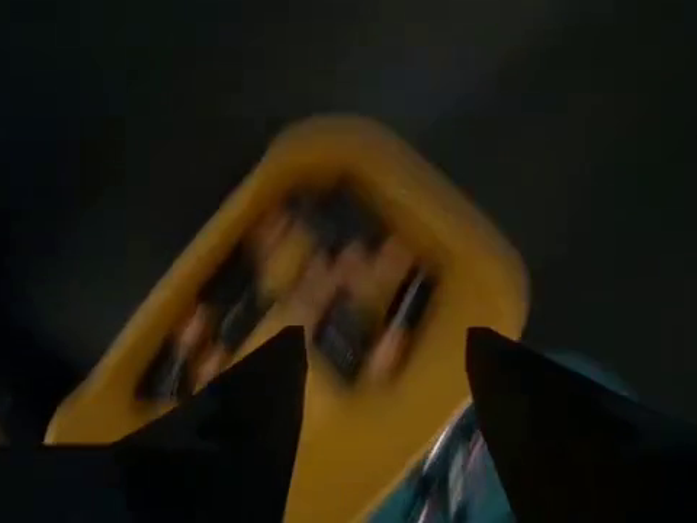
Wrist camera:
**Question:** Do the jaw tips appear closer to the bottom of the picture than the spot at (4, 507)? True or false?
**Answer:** False.

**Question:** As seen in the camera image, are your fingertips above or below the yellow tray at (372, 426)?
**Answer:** Above.

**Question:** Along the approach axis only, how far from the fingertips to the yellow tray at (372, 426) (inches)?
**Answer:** ~2.3 in.

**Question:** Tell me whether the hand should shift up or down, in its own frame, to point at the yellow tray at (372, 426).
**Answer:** Down.

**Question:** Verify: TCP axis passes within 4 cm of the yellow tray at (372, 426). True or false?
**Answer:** False.

